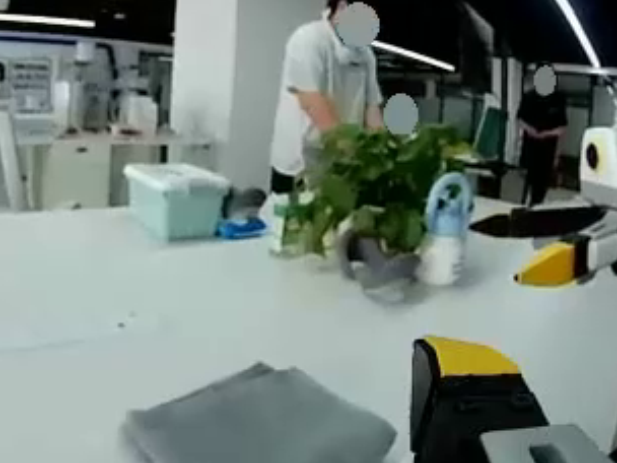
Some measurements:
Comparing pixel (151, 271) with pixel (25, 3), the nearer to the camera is pixel (151, 271).
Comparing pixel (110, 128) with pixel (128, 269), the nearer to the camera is pixel (128, 269).
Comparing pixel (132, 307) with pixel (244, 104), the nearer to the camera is pixel (132, 307).
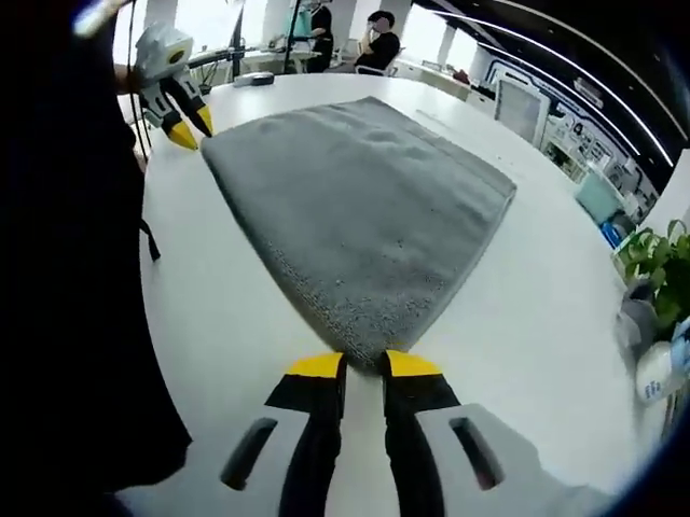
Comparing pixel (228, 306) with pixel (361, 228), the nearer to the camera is pixel (228, 306).
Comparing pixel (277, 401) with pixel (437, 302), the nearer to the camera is pixel (277, 401).
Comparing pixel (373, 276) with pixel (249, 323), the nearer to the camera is pixel (249, 323).
